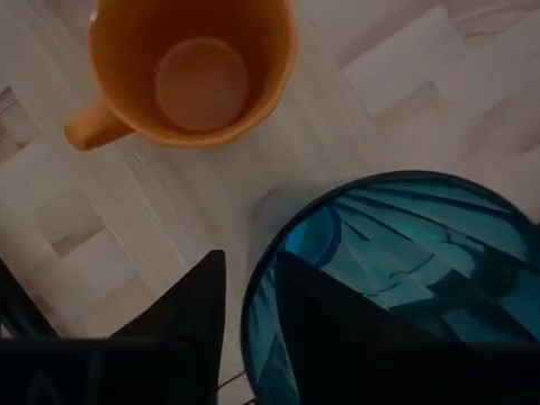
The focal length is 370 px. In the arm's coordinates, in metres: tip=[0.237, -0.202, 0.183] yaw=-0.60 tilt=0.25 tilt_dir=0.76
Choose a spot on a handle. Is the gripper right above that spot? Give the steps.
Handle: at (95, 128)
Where the gripper would land: (219, 210)
Gap right in the picture ≈ -0.064 m
Gap up in the picture ≈ 0.049 m
Picture right, in the arm's axes = (cos(yaw), sin(yaw)) = (cos(-0.60), sin(-0.60)) = (0.825, -0.565)
Picture up, in the arm's axes = (-sin(yaw), cos(yaw)) = (0.565, 0.825)
Move = gap right × picture right + gap up × picture up = -0.064 × (0.825, -0.565) + 0.049 × (0.565, 0.825) = (-0.025, 0.077) m
Goal = tip + move = (0.237, -0.202) + (-0.025, 0.077) = (0.212, -0.125) m
Distance to move = √((-0.025)² + 0.077²) = 0.081 m
Lined up (within 0.02 m)? 0.081 ≥ 0.02, so no
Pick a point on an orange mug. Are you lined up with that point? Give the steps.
Orange mug: at (192, 56)
Where the gripper would land: (219, 210)
Gap right in the picture ≈ -0.019 m
Gap up in the picture ≈ 0.104 m
Picture right, in the arm's axes = (cos(yaw), sin(yaw)) = (cos(-0.60), sin(-0.60)) = (0.825, -0.565)
Picture up, in the arm's axes = (-sin(yaw), cos(yaw)) = (0.565, 0.825)
Move = gap right × picture right + gap up × picture up = -0.019 × (0.825, -0.565) + 0.104 × (0.565, 0.825) = (0.043, 0.097) m
Goal = tip + move = (0.237, -0.202) + (0.043, 0.097) = (0.280, -0.105) m
Distance to move = √(0.043² + 0.097²) = 0.106 m
Lined up (within 0.02 m)? 0.106 ≥ 0.02, so no
